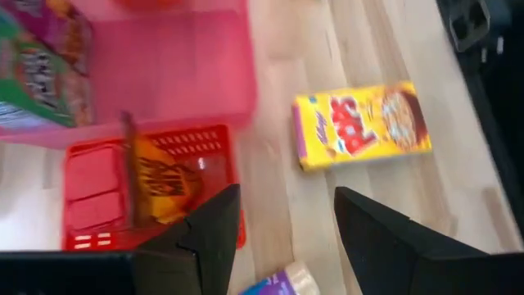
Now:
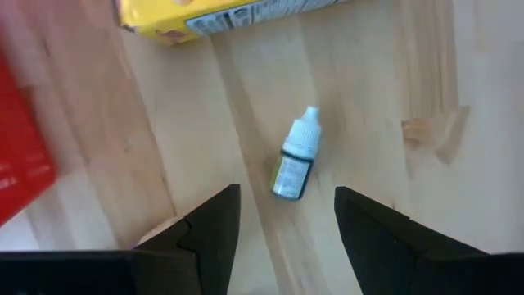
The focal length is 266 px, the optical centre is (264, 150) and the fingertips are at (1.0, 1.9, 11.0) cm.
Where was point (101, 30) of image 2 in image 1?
[274, 162]
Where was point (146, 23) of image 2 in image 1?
[316, 162]
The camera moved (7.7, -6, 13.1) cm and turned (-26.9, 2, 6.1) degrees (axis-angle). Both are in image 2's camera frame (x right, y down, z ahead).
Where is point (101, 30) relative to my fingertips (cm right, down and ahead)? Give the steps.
In image 1: (274, 162)
Lens distortion: small
Without the rotation = (274, 162) rotated by (26.9, -2, -6.1) degrees = (259, 29)
Parallax in x = 259 - 101 = 158 px
Pixels from centre = 259 - 264 = -5 px
Depth = (focal length * move right - pixels from centre * move ahead) / parallax = (266 * 7.7 - (-5) * 13.1) / 158 = (2048.2 - (-65.5)) / 158 = 2113.7 / 158 = 13.4 cm
Right of the camera = (x - centre x) * depth / focal length = (101 - 264) * 13.4 / 266 = -8.2 cm
Down from the camera = (y - centre y) * depth / focal length = (30 - 150) * 13.4 / 266 = -6.0 cm
From the fingertips = (right, down, depth) - fingertips = (-8.2, -6.0, 13.4) - (1.0, 1.9, 11.0) = (-9.2, -7.9, 2.4) cm
Between the fingers? no
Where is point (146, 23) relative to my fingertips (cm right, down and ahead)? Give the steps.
In image 1: (316, 162)
Lens distortion: small
Without the rotation = (316, 162) rotated by (26.9, -2, -6.1) degrees = (305, 24)
Parallax in x = 305 - 146 = 159 px
Pixels from centre = 305 - 264 = 41 px
Depth = (focal length * move right - pixels from centre * move ahead) / parallax = (266 * 7.7 - 41 * 13.1) / 159 = (2048.2 - 537.1) / 159 = 1511.1 / 159 = 9.5 cm
Right of the camera = (x - centre x) * depth / focal length = (146 - 264) * 9.5 / 266 = -4.2 cm
Down from the camera = (y - centre y) * depth / focal length = (23 - 150) * 9.5 / 266 = -4.5 cm
From the fingertips = (right, down, depth) - fingertips = (-4.2, -4.5, 9.5) - (1.0, 1.9, 11.0) = (-5.2, -6.4, -1.5) cm
Between the fingers? no
